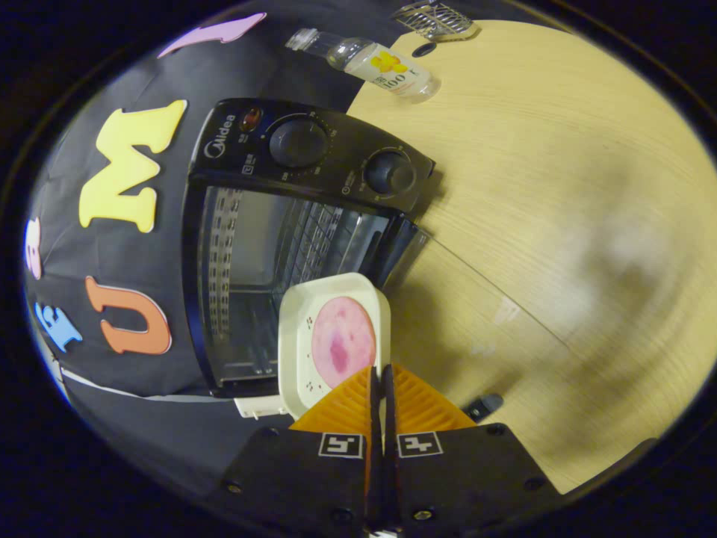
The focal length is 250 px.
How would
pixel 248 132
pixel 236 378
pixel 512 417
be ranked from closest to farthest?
pixel 248 132 < pixel 512 417 < pixel 236 378

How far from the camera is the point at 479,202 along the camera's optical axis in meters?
0.172

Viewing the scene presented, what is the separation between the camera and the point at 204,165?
9.9 centimetres

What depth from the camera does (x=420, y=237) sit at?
0.219m

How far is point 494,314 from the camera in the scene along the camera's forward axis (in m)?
0.155

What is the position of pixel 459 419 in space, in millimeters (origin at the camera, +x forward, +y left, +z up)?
(73, -40, -70)

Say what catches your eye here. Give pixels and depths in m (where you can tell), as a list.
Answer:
- food tray (298,349): 0.233 m
- white rectangular tray (317,300): 0.219 m
- electric oven (287,246)

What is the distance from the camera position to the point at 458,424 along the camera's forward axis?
69 millimetres

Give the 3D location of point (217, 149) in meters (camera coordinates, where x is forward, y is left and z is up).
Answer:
(0.097, 0.078, 0.074)

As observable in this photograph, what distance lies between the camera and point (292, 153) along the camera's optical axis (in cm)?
11.4

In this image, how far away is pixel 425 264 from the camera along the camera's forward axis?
219mm

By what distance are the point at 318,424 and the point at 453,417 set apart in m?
0.056

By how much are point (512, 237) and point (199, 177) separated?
0.693 ft

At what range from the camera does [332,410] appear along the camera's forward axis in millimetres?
88

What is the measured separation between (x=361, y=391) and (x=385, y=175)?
15.0cm

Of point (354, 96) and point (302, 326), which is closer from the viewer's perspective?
point (302, 326)

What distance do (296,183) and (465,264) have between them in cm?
14.6

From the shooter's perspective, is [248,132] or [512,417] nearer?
[248,132]
